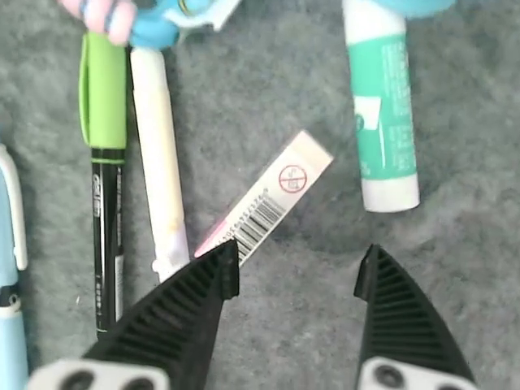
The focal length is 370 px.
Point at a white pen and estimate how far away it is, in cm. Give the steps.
Location: (149, 69)
Opposite edges: (143, 165), (177, 161)
Apparent size = sqrt((177 - 143)^2 + (165 - 161)^2) = 34 px
Physical size: about 1.3 cm
Depth = focal length * physical size / apparent size = 370 * 1.3 / 34 = 14.1 cm
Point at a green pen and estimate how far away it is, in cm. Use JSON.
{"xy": [103, 60], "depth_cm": 12.9}
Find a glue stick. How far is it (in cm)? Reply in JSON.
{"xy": [374, 28], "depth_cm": 12.5}
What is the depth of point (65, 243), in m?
0.149
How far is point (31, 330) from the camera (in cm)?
15.5
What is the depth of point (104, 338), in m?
0.084
